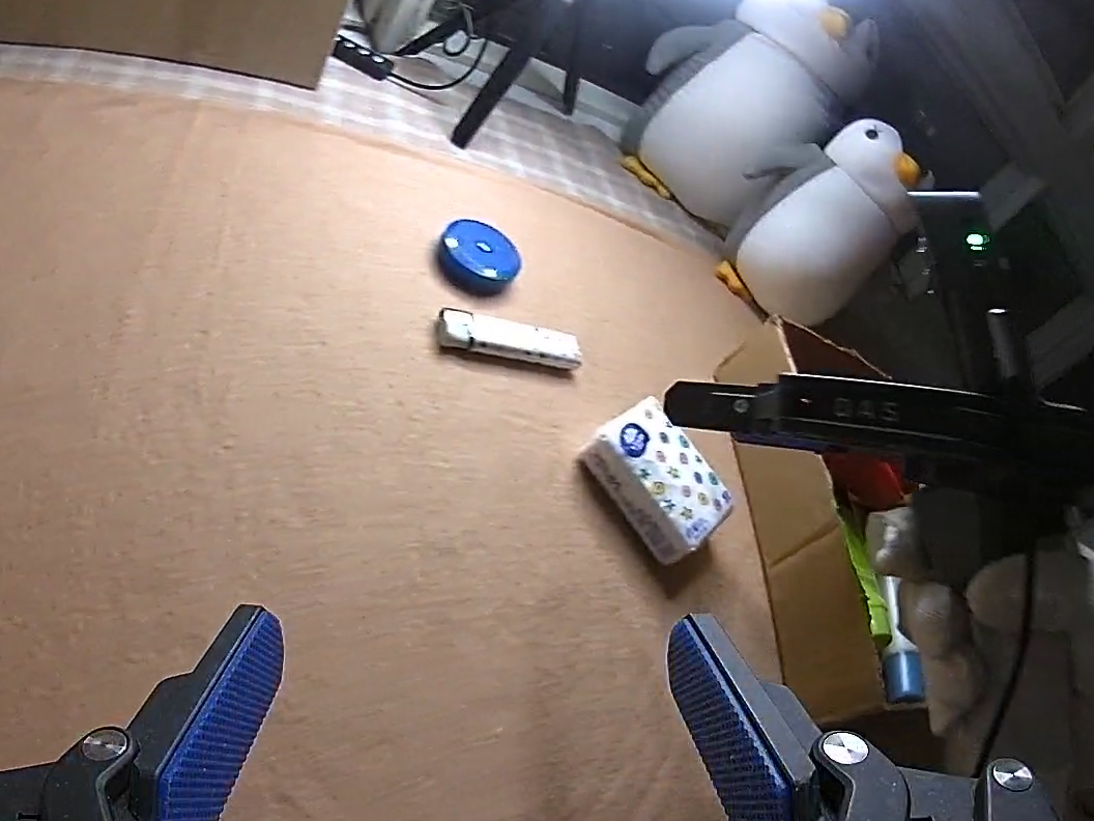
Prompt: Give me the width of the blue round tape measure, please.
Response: 47 millimeters.

